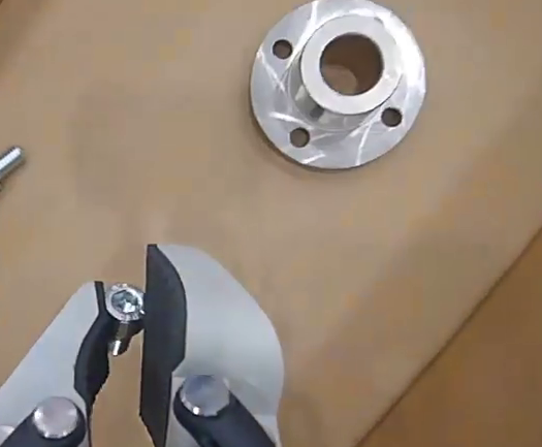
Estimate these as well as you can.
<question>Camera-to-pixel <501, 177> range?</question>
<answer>Around 18.1 centimetres.</answer>
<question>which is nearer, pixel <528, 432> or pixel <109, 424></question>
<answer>It looks like pixel <528, 432> is nearer.</answer>
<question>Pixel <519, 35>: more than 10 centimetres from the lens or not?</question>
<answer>Yep</answer>
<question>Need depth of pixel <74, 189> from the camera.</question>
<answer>The depth is 17.0 centimetres.</answer>
